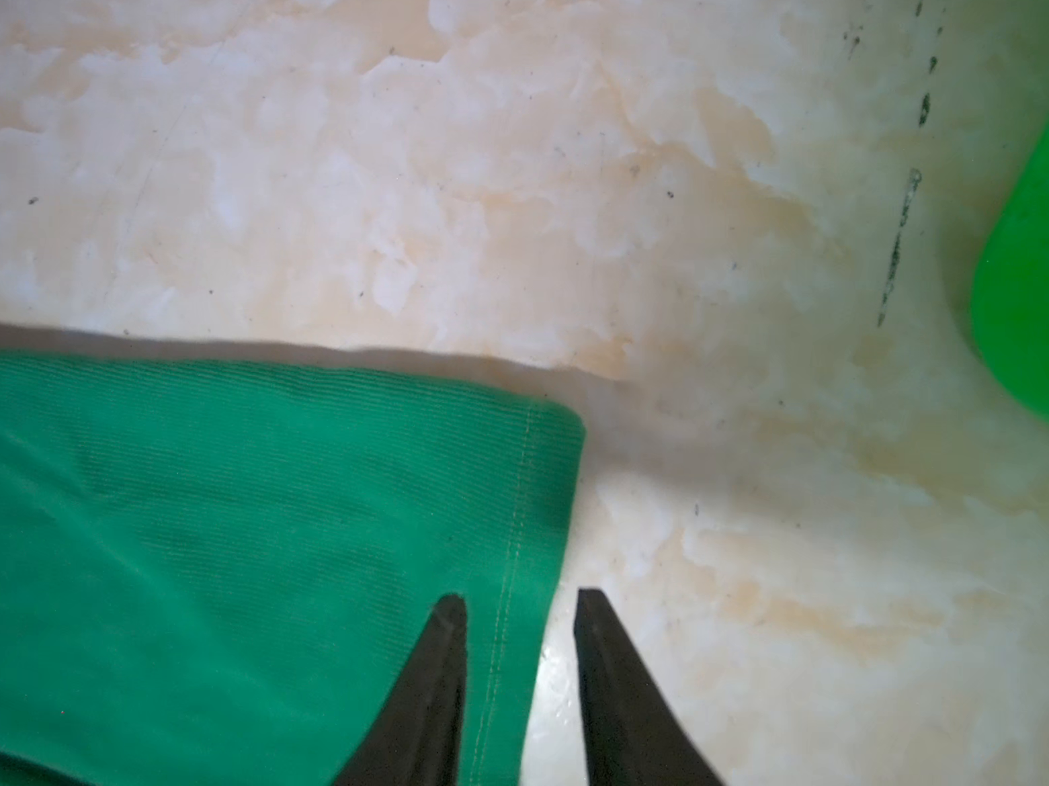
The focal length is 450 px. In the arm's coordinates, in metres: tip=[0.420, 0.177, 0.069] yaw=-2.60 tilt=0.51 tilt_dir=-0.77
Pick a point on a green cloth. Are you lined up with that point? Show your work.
Green cloth: pixel (169, 552)
Where the gripper would land: (534, 549)
Error right in the picture: about -0.127 m
Error up in the picture: about -0.005 m
Picture right, in the arm's axes = (cos(yaw), sin(yaw)) = (cos(-2.60), sin(-2.60)) = (-0.857, -0.516)
Picture up, in the arm's axes = (-sin(yaw), cos(yaw)) = (0.516, -0.857)
Move = error right * picture right + error up * picture up = -0.127 * (-0.857, -0.516) + (-0.005) * (0.516, -0.857) = (0.106, 0.070) m
Target = tip + move = (0.420, 0.177) + (0.106, 0.070) = (0.526, 0.247) m
Distance to move = sqrt(0.106^2 + 0.070^2) = 0.127 m
Lined up (within 0.02 m)? 0.127 >= 0.02, so no
